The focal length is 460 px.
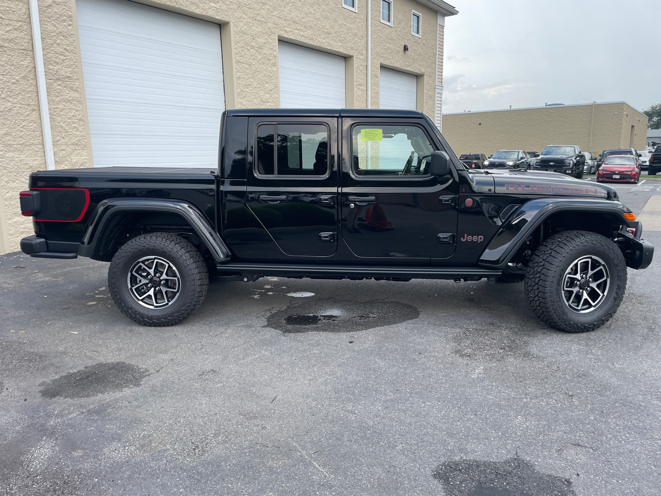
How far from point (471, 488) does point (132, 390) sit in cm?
226

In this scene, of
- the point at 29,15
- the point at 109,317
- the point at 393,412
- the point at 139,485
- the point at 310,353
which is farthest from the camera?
the point at 29,15

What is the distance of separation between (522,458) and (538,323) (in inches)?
87.1

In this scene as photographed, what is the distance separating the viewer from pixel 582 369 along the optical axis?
3426mm

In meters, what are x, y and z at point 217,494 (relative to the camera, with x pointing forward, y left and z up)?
(2.19, 0.54, -1.18)

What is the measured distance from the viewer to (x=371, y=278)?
4.30 m

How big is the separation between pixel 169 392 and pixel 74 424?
0.58 metres

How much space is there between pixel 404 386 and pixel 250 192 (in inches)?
85.4

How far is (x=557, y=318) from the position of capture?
402cm

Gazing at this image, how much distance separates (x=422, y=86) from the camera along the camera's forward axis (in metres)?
18.8

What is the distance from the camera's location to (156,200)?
13.8ft

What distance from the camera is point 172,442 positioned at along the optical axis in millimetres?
2602

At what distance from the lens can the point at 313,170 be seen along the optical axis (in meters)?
4.20

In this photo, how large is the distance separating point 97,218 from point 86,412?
191 cm

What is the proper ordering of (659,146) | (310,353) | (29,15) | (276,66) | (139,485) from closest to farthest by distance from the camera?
(139,485)
(310,353)
(29,15)
(276,66)
(659,146)

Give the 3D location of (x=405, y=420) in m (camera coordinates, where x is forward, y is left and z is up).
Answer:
(2.79, -0.45, -1.05)

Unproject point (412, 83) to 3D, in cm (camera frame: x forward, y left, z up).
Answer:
(1866, -332, 666)

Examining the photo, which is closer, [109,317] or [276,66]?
[109,317]

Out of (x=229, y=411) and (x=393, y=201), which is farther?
(x=393, y=201)

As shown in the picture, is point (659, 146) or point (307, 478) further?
point (659, 146)

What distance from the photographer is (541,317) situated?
411 cm

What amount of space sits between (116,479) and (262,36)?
11415 millimetres

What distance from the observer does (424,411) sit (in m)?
2.89
